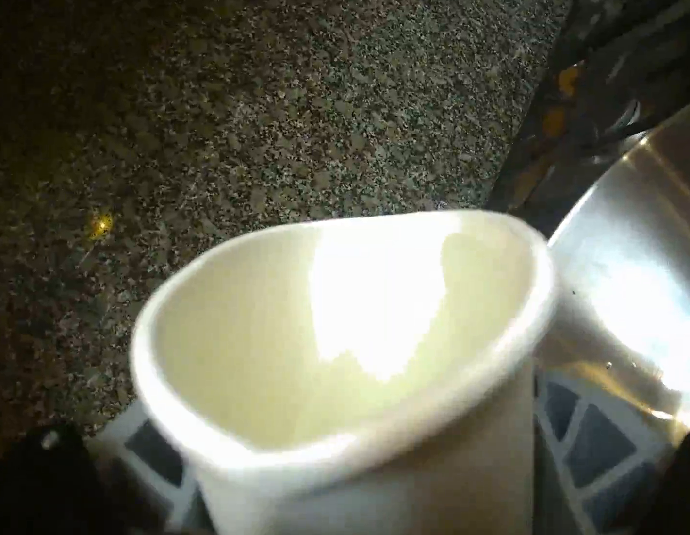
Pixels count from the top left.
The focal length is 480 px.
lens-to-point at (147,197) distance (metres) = 0.443
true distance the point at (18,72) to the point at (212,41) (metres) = 0.193
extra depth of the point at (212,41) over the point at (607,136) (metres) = 0.082
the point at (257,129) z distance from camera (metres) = 0.498
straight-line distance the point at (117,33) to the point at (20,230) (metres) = 0.215
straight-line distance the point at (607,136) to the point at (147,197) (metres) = 0.437
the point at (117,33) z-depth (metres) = 0.446
